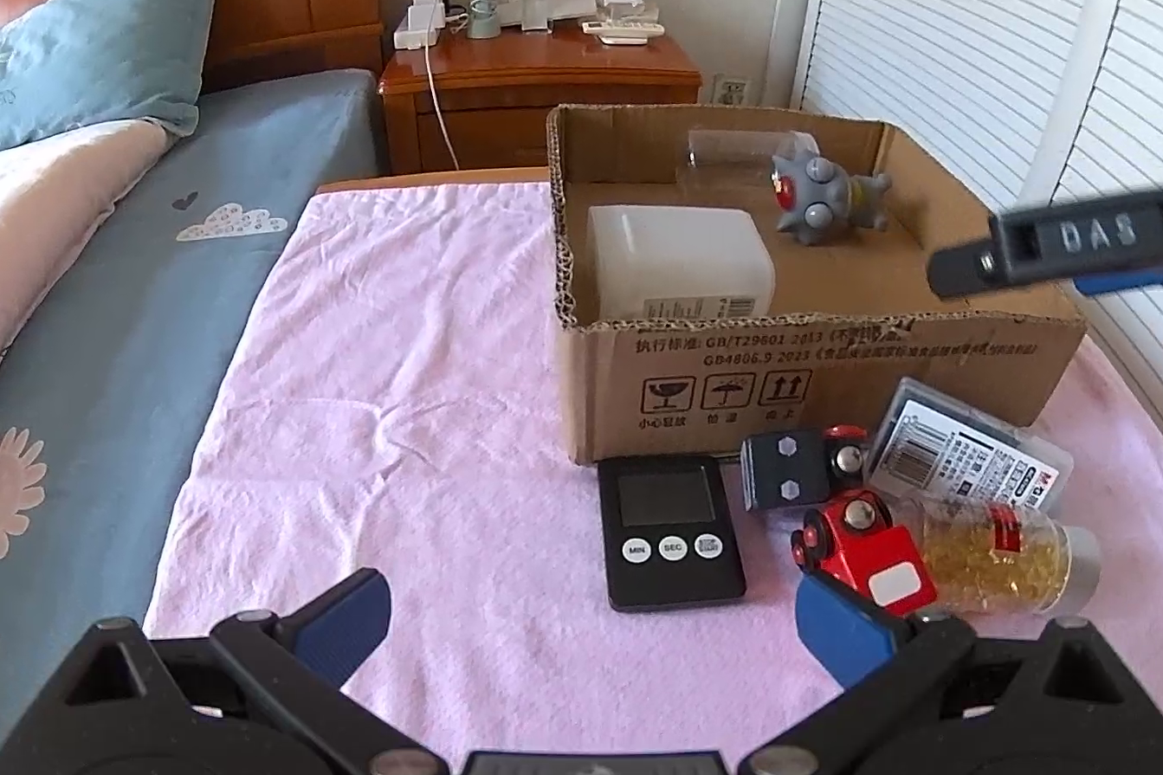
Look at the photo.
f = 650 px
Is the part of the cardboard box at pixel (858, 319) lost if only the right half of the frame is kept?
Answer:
No.
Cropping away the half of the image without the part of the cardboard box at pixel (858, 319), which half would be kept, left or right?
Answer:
Right.
